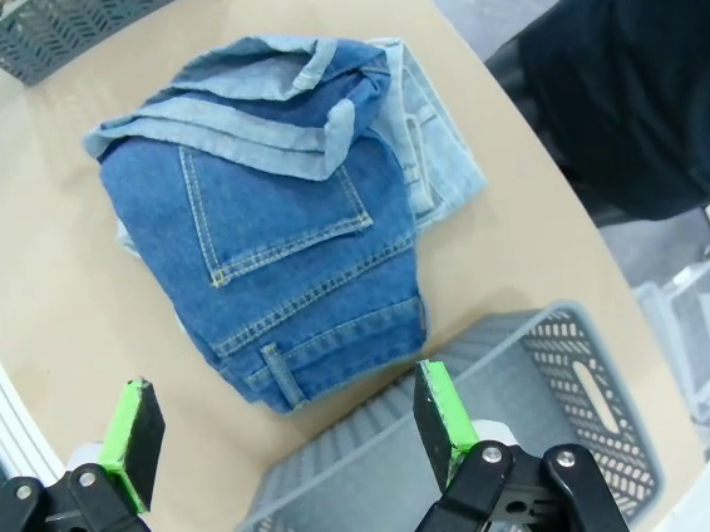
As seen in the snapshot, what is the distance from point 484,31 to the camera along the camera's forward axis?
140.2 centimetres

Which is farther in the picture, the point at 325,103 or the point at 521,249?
the point at 521,249

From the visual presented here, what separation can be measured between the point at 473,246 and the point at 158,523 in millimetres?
415

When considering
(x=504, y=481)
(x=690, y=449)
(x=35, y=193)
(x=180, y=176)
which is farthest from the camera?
(x=690, y=449)

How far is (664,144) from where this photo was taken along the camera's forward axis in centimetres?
39.5

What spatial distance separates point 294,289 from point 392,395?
117 millimetres

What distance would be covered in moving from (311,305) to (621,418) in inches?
10.81

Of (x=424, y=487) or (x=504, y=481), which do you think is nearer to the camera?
(x=504, y=481)

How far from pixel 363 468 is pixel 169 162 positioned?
311mm

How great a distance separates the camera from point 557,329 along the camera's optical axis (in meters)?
0.338

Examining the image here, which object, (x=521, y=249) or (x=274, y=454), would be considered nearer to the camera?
(x=274, y=454)

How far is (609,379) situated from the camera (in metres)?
0.308

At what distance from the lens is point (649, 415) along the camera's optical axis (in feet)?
1.418

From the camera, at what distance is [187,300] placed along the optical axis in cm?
32.3

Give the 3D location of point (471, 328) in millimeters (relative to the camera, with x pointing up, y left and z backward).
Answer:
(-58, -107, -410)

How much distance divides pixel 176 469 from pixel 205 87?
1.116 ft

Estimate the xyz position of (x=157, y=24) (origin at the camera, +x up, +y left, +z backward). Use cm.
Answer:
(25.6, 21.3, -40.7)

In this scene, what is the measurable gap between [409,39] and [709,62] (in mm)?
307

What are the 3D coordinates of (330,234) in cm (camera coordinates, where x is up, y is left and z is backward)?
(2.5, 1.9, -35.3)

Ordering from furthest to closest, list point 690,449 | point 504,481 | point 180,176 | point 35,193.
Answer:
1. point 690,449
2. point 35,193
3. point 180,176
4. point 504,481

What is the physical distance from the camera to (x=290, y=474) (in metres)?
0.323

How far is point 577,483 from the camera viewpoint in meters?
0.080

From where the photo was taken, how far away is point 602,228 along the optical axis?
1401 mm
